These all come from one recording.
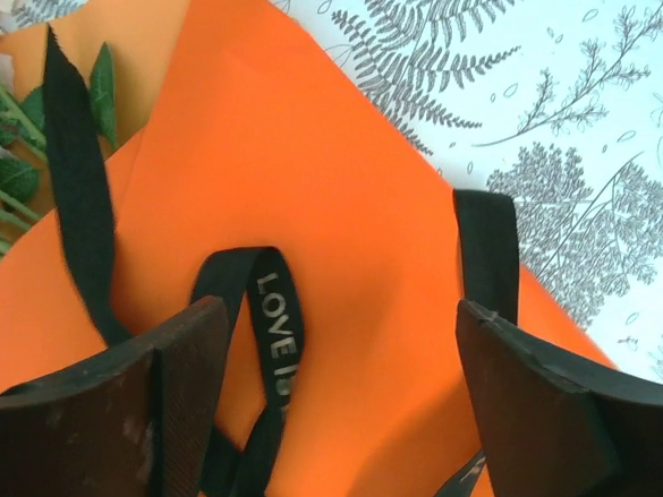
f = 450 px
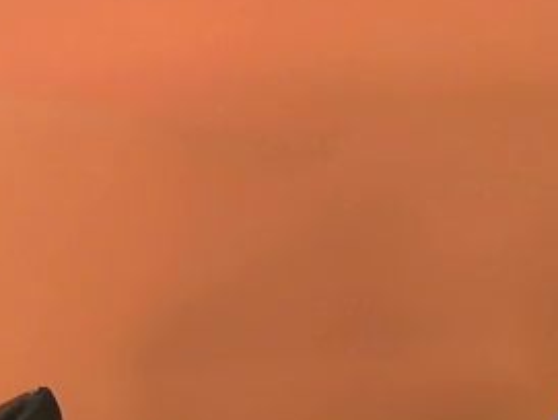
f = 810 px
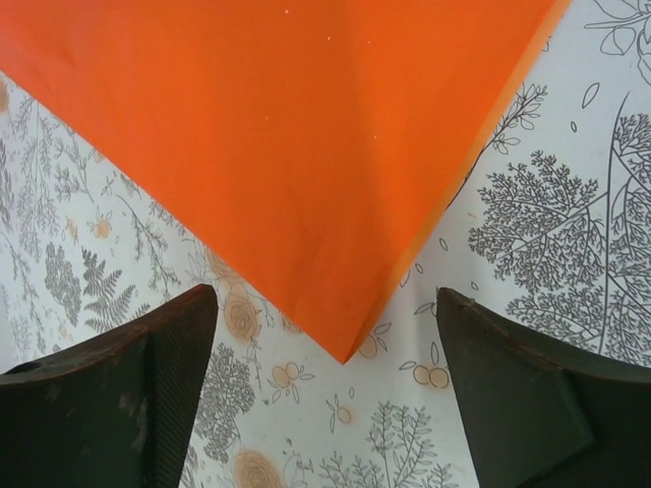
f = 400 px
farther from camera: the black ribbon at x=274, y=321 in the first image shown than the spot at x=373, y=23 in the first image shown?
No
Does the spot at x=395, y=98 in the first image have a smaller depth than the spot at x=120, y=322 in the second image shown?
No
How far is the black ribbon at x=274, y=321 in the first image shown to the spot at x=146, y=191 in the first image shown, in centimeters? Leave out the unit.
8.7
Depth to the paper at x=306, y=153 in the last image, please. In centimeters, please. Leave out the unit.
20.0
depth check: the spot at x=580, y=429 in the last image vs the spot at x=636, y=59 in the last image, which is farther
spot at x=636, y=59 in the last image
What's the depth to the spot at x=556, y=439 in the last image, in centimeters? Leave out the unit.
7.0
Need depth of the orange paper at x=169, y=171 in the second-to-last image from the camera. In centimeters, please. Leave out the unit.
19.4
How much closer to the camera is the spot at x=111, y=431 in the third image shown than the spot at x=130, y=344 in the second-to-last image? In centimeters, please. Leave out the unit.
10.1
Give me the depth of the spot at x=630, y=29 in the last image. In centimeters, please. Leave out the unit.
13.2
